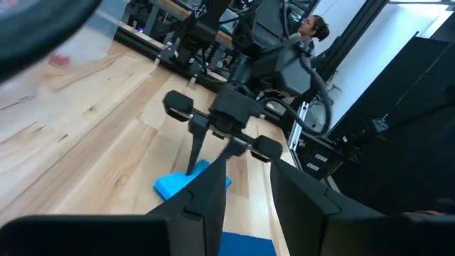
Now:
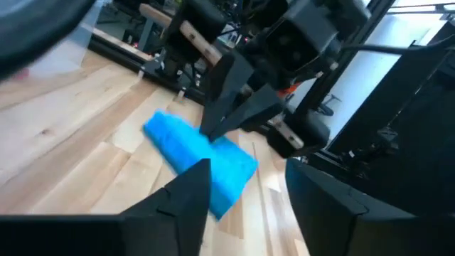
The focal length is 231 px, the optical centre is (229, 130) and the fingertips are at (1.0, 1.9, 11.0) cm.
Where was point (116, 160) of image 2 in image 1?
[147, 134]
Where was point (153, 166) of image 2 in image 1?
[176, 140]
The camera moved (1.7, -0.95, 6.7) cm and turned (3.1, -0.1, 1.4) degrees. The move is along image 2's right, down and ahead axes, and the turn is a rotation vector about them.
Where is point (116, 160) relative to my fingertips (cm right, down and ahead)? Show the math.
In image 1: (147, 134)
Lens distortion: small
Without the rotation = (147, 134) rotated by (-3.1, 0.1, -1.4) degrees = (148, 149)
Parallax in x = 148 − 116 = 32 px
Pixels from centre = 148 − 229 = -81 px
Depth = (focal length × move right − pixels from centre × move ahead) / parallax = (231 × 1.7 − (-81) × 6.7) / 32 = (392.7 − (-542.7)) / 32 = 935.4 / 32 = 29.2 cm
Right of the camera = (x − centre x) × depth / focal length = (116 − 229) × 29.2 / 231 = -14.3 cm
Down from the camera = (y − centre y) × depth / focal length = (160 − 130) × 29.2 / 231 = 3.8 cm
Offset = (right, down, depth) − fingertips = (-14.3, 3.8, 29.2) − (1.0, 1.9, 11.0) = (-15.3, 1.9, 18.2) cm
Between the fingers? no
